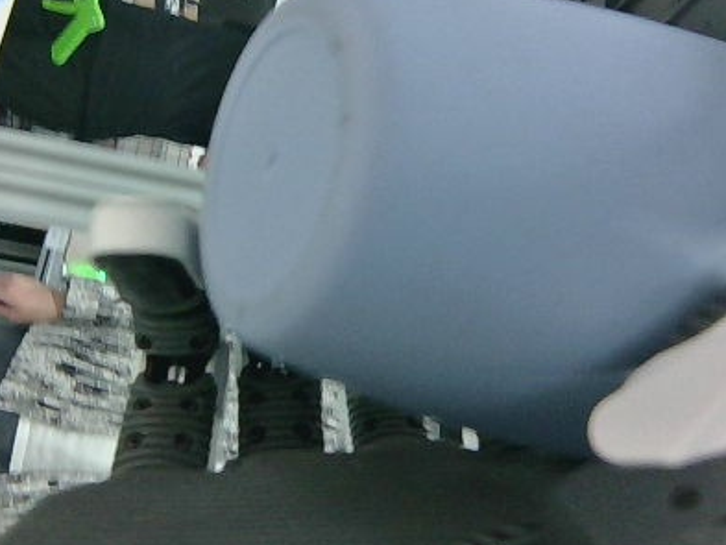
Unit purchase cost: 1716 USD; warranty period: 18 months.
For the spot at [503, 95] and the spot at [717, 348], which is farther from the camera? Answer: spot at [503, 95]
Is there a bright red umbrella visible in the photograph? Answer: No, there is no bright red umbrella in view.
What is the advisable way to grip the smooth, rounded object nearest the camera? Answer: Firmly but gently, around its sides.
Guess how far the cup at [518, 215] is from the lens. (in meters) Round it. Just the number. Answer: 0.18
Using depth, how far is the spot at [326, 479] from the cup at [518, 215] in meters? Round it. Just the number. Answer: 0.07
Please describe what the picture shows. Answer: A dark robotic hand with pale fingertips holds a bluish-grey cup close to the camera, with a person's arm and a green object in the blurred background.
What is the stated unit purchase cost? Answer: 1716 USD.
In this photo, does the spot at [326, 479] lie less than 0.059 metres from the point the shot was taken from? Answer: No
